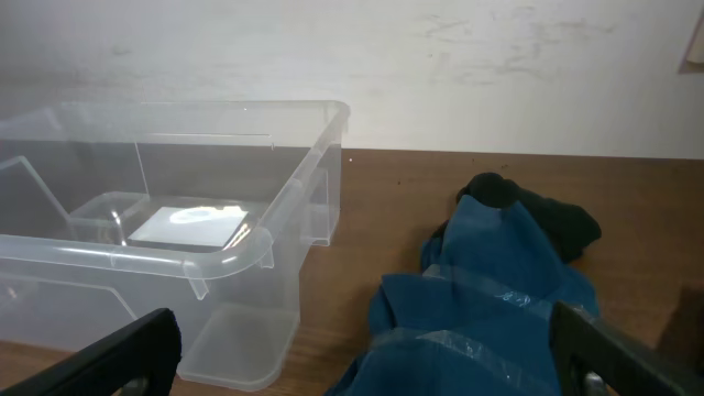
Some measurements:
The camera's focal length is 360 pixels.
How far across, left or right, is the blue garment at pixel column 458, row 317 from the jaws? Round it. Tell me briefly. It's 7 centimeters to the right.
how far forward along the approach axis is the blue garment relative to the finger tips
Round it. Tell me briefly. Still 10 centimeters.
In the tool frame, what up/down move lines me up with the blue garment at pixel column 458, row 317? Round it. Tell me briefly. It's 9 centimeters down in the gripper's frame.
